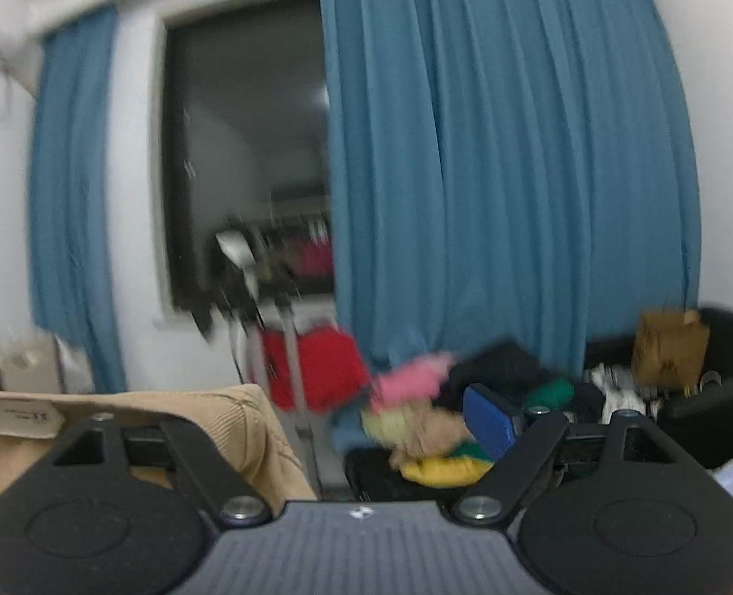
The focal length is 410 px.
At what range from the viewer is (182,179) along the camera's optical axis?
1571mm

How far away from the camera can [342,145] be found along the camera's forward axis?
4.235 feet

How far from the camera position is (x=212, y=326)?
4.973 feet

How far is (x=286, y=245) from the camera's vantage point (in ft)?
5.133

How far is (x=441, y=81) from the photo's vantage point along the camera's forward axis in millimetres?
1243

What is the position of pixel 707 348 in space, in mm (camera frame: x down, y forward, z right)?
(183, 1061, 1234)

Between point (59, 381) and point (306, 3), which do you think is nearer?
point (59, 381)

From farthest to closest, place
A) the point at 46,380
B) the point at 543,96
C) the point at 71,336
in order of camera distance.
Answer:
the point at 71,336 → the point at 543,96 → the point at 46,380

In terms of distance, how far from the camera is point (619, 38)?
3.888 ft

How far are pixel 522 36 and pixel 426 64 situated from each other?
1.353 ft

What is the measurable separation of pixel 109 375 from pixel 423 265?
4.718ft

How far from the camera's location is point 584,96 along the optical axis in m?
1.243

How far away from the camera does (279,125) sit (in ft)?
4.966

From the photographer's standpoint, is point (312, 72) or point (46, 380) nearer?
point (46, 380)

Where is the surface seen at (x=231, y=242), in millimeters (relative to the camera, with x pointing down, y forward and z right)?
(-138, 965, -337)

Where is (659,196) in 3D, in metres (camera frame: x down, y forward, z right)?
(-0.410, 1.281, 1.189)

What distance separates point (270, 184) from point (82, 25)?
54.30 inches

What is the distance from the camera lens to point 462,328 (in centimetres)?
139.2

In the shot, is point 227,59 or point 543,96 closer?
point 543,96

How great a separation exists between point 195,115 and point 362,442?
148.5cm

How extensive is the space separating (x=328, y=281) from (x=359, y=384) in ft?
1.640

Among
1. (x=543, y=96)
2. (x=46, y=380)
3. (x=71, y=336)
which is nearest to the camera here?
(x=46, y=380)

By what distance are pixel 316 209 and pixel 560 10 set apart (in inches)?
53.26
